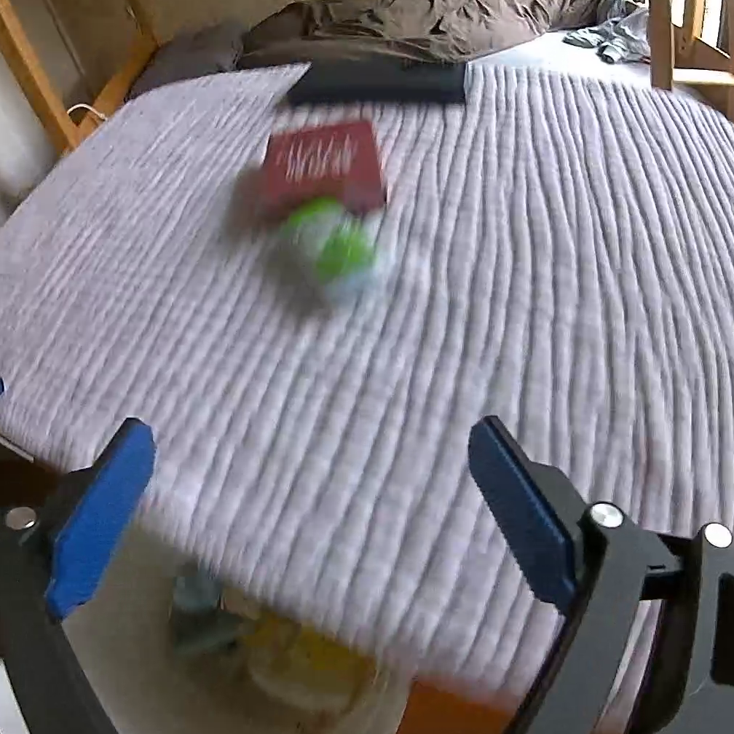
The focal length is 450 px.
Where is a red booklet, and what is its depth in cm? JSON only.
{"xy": [334, 162], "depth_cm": 25.4}
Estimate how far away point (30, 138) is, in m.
1.433
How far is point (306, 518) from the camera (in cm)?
15.6
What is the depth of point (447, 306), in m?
0.201
